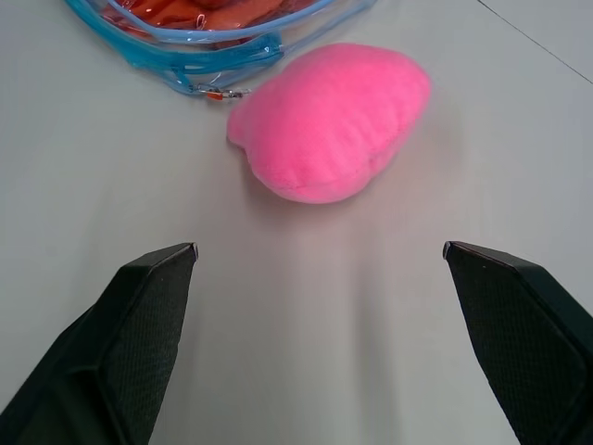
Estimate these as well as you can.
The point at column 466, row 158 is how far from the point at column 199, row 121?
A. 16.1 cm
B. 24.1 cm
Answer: A.
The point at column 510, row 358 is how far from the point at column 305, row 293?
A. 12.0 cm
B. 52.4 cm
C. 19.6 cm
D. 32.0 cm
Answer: A.
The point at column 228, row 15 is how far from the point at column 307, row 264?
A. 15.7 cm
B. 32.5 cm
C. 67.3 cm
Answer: A.
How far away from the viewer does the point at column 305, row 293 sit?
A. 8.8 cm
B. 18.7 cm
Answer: B.
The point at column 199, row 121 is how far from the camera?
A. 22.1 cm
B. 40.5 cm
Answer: A.
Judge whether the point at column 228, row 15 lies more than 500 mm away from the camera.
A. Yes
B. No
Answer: B.
